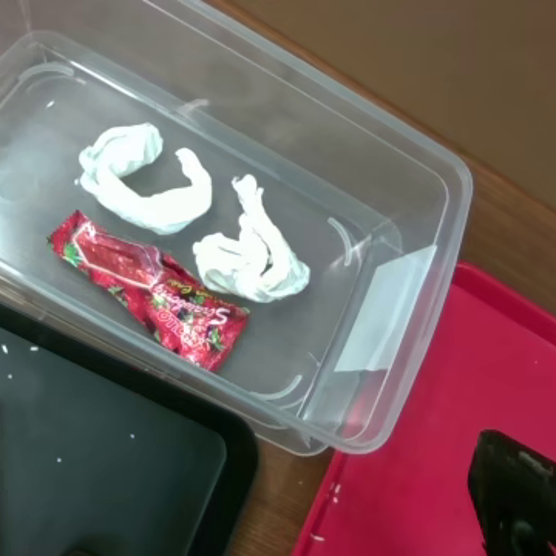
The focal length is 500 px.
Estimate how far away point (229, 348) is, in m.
0.324
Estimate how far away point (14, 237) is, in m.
0.325
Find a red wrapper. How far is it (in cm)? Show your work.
Position in the image: (193, 323)
Opposite edges: (60, 226), (232, 346)
Size in the image = sqrt((232 - 60)^2 + (346 - 226)^2) = 210 px
Physical size: about 13.5 cm
Distance = focal length * physical size / size in the image = 500 * 13.5 / 210 = 32.1 cm
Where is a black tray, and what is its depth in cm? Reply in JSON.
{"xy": [142, 493], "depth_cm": 30.3}
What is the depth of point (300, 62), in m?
0.294
